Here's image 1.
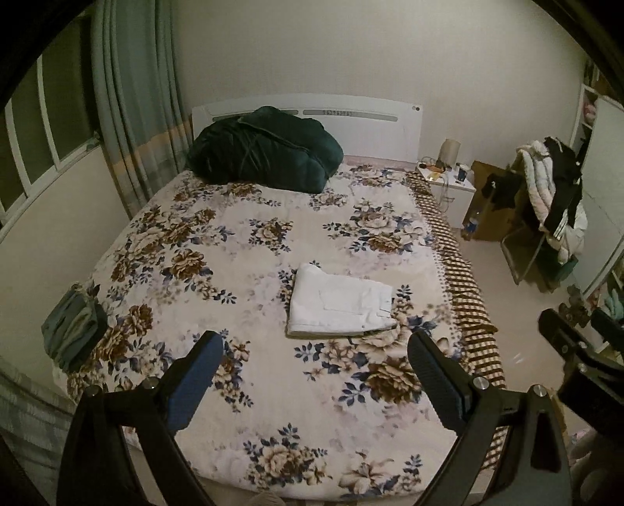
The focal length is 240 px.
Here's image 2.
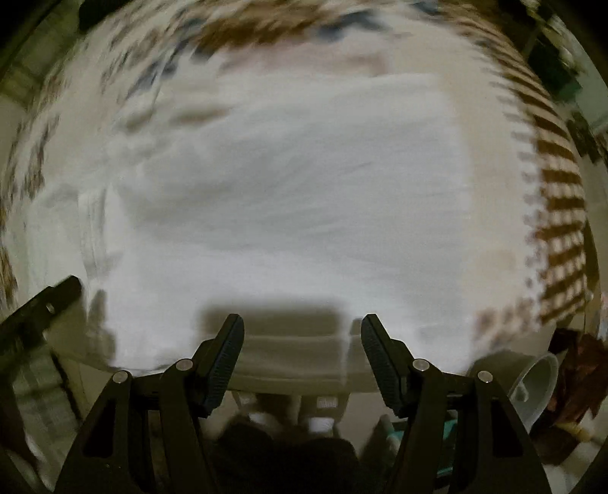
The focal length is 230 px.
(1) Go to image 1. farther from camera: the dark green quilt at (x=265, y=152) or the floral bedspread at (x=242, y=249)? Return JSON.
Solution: {"answer": "dark green quilt"}
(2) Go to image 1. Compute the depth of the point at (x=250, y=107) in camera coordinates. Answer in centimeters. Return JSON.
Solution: {"answer_cm": 148.4}
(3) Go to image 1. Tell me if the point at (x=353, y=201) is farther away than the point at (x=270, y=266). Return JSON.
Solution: {"answer": true}
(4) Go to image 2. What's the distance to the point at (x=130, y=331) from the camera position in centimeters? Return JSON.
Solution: {"answer_cm": 15.0}
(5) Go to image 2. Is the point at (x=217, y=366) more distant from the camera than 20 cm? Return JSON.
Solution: {"answer": false}
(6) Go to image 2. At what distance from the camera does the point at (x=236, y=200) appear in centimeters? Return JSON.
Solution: {"answer_cm": 14.9}
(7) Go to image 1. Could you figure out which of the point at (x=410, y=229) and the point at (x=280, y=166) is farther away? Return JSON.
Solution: {"answer": "point at (x=280, y=166)"}
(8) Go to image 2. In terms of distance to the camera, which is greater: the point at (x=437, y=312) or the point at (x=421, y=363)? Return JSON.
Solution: {"answer": "point at (x=437, y=312)"}
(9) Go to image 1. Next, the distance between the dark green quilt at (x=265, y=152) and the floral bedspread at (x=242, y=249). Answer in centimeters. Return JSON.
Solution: {"answer_cm": 63.4}
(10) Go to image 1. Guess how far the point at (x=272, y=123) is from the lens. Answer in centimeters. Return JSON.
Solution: {"answer_cm": 124.7}
